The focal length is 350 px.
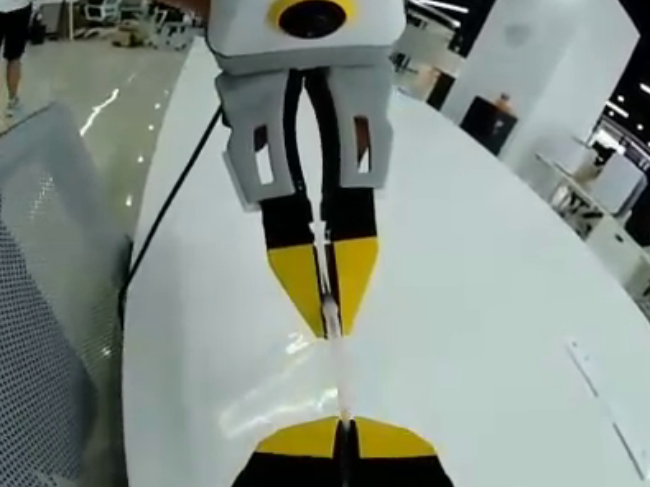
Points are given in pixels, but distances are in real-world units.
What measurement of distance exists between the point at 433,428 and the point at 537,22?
9.278ft

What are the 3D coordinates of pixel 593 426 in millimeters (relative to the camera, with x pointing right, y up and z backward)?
(360, -248, -321)

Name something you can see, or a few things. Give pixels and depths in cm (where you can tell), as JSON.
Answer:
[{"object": "bag", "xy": [338, 369]}, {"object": "thin flat strip", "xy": [604, 413], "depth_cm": 34.8}]

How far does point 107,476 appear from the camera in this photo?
166 millimetres

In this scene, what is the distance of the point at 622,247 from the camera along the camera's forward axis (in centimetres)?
173.3

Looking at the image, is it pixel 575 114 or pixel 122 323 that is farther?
pixel 575 114

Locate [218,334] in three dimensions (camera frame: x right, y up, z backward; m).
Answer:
(-0.092, -0.077, -0.282)

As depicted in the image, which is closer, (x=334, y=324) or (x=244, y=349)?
(x=334, y=324)

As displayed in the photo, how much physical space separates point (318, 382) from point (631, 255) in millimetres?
2487

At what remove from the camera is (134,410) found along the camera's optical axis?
20.3 cm

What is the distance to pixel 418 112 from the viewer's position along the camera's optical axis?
134.5cm

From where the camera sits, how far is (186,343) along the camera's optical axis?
0.869ft

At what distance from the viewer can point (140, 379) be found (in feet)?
0.735

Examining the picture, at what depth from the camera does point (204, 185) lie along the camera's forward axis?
17.30 inches

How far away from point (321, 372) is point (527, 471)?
0.240 metres

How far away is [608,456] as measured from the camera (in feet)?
0.931

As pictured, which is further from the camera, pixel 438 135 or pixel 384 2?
pixel 438 135

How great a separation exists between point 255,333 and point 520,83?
2644 millimetres
